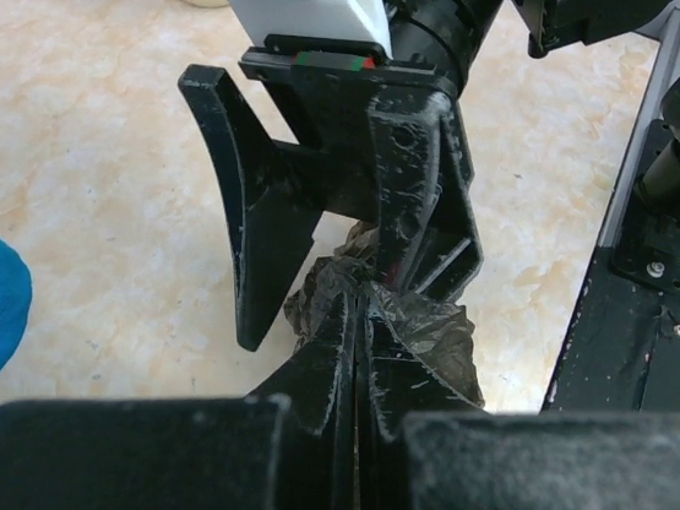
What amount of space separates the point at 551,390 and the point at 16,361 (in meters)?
0.390

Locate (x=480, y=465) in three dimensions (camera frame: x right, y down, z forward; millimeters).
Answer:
(8, 12, 31)

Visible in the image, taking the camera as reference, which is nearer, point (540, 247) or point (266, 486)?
point (266, 486)

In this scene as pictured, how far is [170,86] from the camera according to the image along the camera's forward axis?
53.1 centimetres

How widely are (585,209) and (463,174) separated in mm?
340

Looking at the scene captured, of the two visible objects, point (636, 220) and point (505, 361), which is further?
point (636, 220)

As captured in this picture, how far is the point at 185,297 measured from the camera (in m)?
0.417

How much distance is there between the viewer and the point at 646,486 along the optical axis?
3.0 cm

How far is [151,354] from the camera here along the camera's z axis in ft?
1.287

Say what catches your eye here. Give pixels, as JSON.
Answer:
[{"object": "film", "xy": [424, 329]}]

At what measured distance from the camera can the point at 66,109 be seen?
1.675ft

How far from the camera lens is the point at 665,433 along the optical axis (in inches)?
1.25

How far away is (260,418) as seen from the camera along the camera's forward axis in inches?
1.33

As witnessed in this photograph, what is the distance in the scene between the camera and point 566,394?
1.264 ft

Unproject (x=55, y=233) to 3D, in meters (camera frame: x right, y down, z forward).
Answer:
(-0.234, -0.018, 0.441)

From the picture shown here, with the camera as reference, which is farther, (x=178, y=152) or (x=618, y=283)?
(x=178, y=152)

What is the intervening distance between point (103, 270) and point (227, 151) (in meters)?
0.268

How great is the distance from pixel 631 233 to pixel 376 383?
439 millimetres
